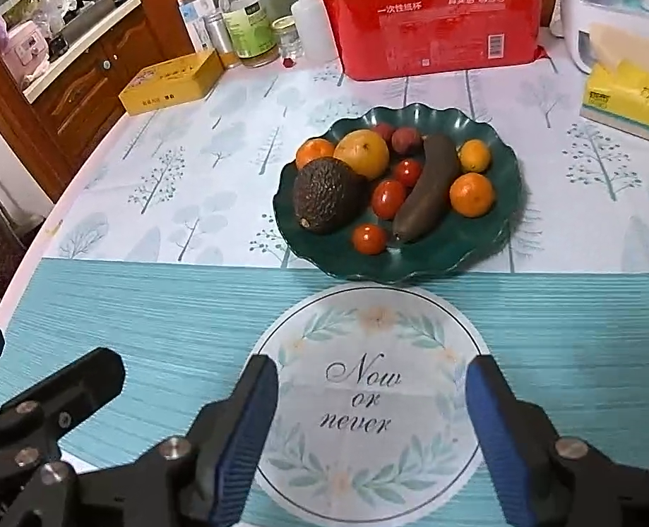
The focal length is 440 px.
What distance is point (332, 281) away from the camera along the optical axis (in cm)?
38.6

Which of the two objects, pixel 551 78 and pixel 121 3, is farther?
pixel 121 3

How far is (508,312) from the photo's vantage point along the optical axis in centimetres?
32.1

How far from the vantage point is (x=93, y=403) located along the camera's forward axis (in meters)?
0.125

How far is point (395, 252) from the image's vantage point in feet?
1.246

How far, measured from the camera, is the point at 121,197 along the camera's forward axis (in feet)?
1.853

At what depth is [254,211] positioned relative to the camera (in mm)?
468

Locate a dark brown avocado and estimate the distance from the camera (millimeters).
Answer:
(326, 195), 381 millimeters

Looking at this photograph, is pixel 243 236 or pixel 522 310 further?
pixel 243 236

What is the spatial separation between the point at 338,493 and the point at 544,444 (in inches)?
9.34

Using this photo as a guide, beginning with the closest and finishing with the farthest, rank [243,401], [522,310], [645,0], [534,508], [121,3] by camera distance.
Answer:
[534,508] < [243,401] < [522,310] < [645,0] < [121,3]

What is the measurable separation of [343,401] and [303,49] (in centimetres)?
56.3

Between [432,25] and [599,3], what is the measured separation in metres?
0.223

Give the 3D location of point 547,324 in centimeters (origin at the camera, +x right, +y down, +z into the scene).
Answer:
(17.4, 5.0, 30.5)

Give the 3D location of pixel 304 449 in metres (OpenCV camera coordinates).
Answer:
(-0.017, 0.139, 0.301)

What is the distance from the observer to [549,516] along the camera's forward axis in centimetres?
6.1

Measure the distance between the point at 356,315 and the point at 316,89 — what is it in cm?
38.4

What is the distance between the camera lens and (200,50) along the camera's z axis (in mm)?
739
